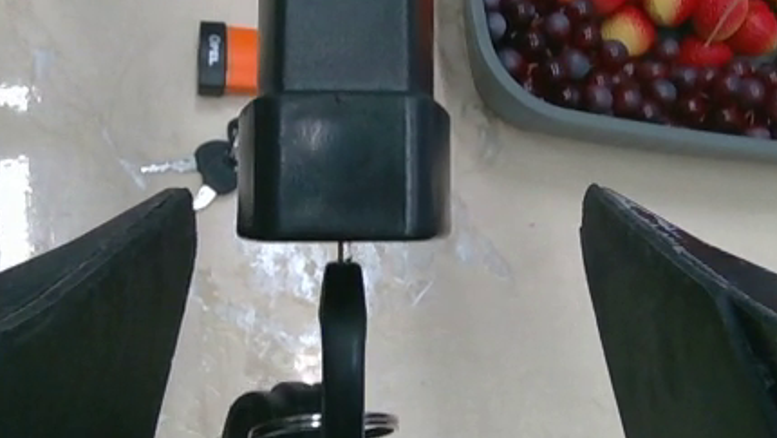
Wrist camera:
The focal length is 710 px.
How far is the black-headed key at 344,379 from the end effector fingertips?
6.0 cm.
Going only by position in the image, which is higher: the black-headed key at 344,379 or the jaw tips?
The jaw tips.
